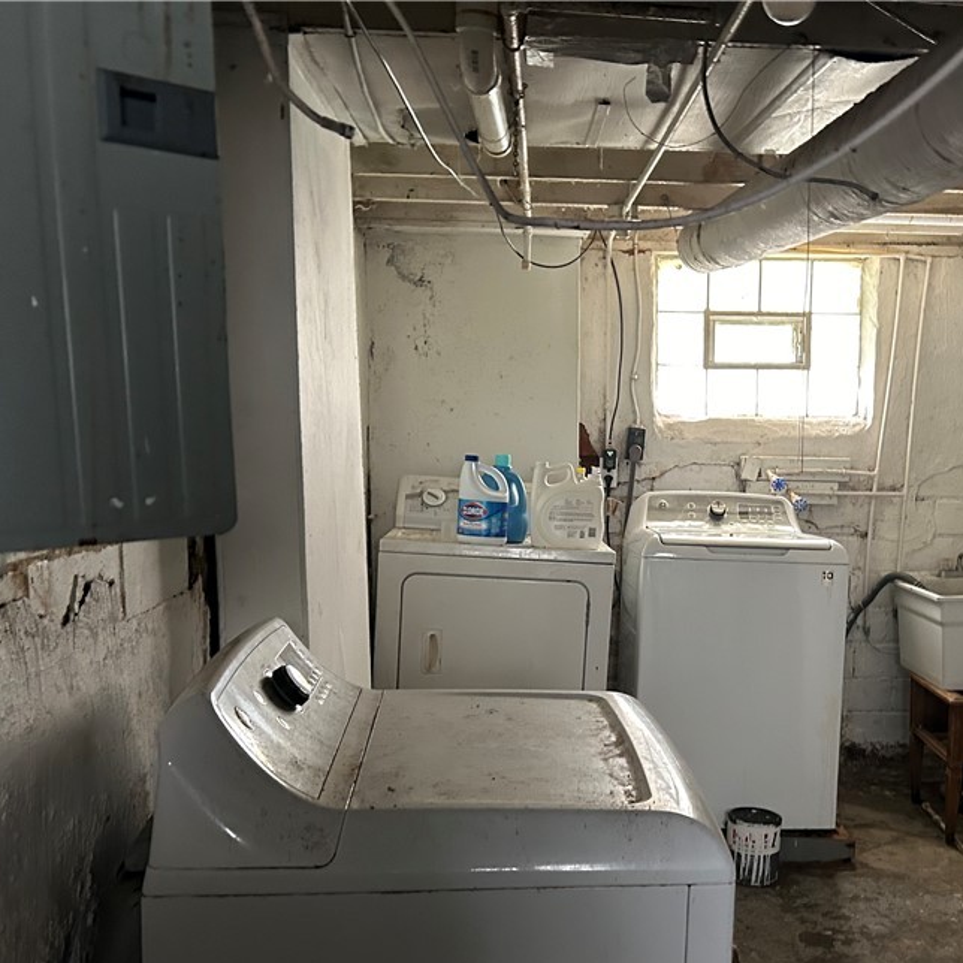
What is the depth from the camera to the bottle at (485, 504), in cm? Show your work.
Edges: (476, 454), (470, 541)
Actual size across the view ≈ 27.9 cm
Size in the image = √((476 - 470)² + (541 - 454)²) = 87 px
Focal length ≈ 1150 px
Depth = focal length · actual size / size in the image = 1150 · 27.9 / 87 = 368.8 cm
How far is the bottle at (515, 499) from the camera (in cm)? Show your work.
Edges: (506, 454), (521, 544)
Actual size across the view ≈ 29.3 cm
Size in the image = √((521 - 506)² + (544 - 454)²) = 91 px
Depth = focal length · actual size / size in the image = 1150 · 29.3 / 91 = 370.3 cm
